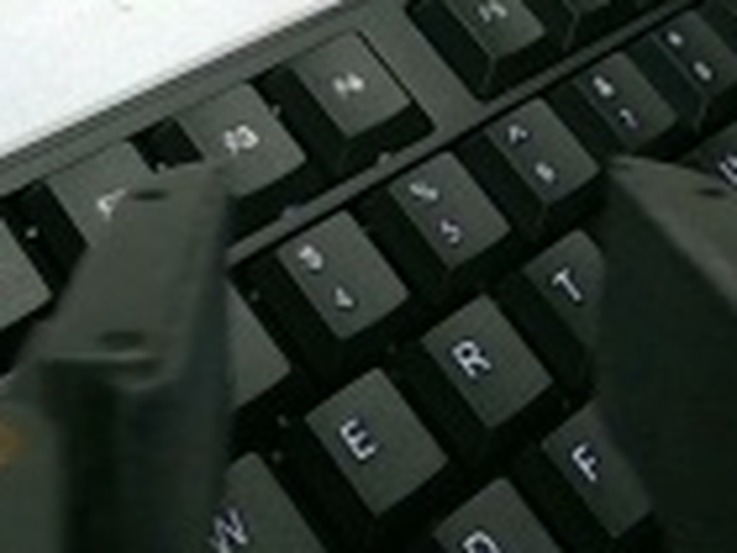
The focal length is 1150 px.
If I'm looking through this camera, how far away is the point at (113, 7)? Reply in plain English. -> About 178 mm from the camera.
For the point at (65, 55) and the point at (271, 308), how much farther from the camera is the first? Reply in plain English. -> Roughly 29 mm.
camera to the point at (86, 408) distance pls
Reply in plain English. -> It's about 72 mm away.
